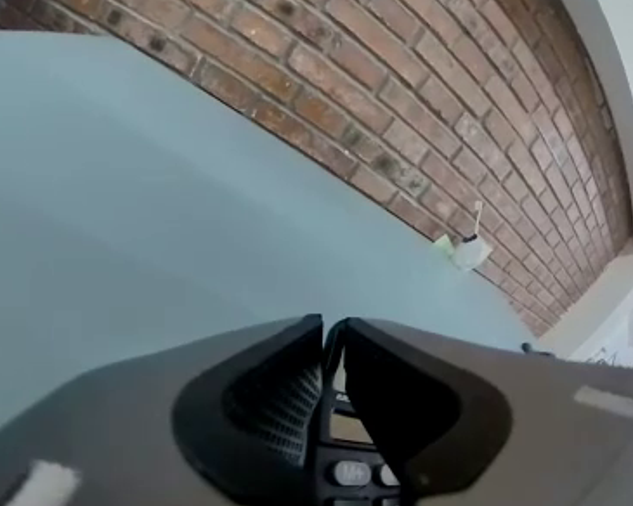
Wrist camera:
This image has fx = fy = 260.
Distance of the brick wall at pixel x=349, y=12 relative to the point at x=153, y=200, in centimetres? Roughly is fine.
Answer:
~45 cm
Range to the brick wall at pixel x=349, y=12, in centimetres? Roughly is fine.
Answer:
~33 cm
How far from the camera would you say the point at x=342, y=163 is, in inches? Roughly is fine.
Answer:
~20 in
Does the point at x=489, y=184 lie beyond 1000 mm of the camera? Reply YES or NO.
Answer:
NO
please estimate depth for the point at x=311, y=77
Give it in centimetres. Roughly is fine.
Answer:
~40 cm
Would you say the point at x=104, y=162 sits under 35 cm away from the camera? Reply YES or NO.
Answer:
YES
